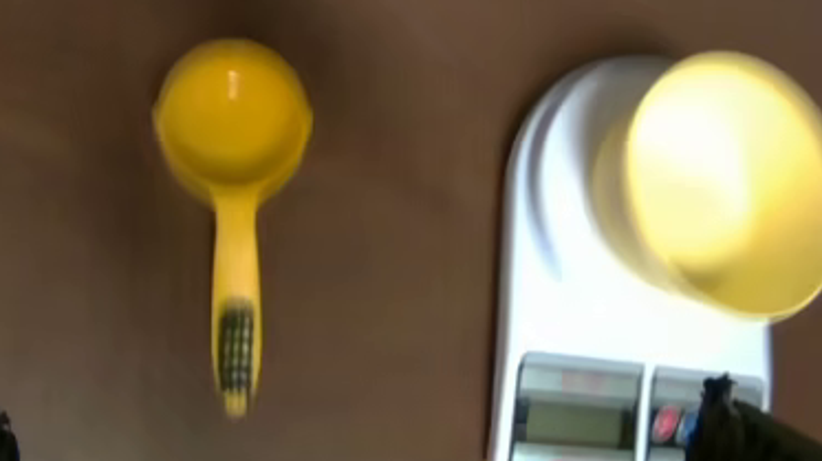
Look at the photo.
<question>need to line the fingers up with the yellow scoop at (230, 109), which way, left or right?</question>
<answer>Left.</answer>
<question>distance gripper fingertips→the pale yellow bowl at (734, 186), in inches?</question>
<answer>About 13.1 inches straight-line.</answer>
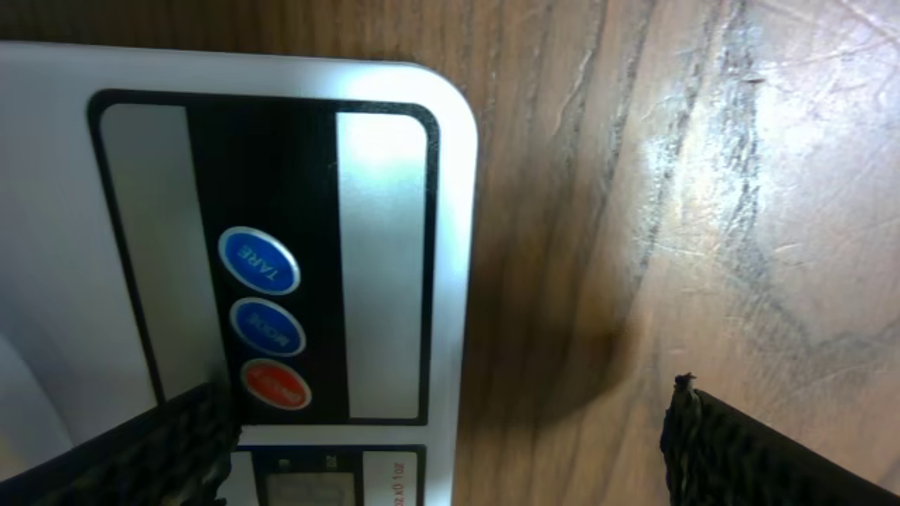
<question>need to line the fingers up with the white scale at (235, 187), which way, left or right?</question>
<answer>Left.</answer>
